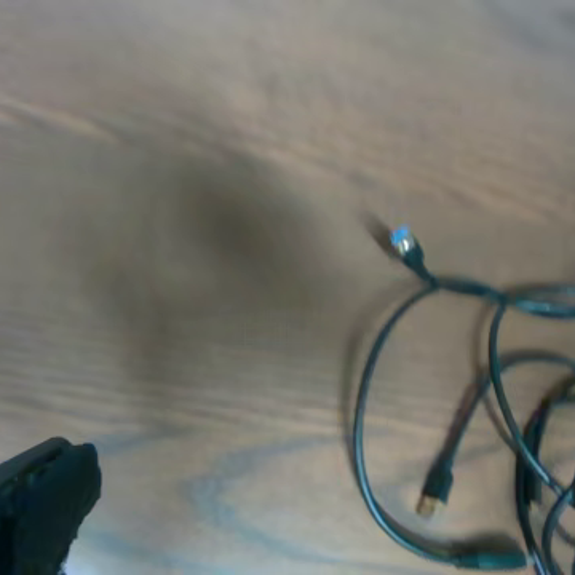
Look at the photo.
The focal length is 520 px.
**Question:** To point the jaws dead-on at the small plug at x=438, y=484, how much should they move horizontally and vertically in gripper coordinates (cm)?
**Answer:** Move the gripper 6.4 cm right and 19.0 cm down.

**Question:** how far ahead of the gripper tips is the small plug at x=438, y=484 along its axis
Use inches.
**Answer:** About 6.9 in along the axis.

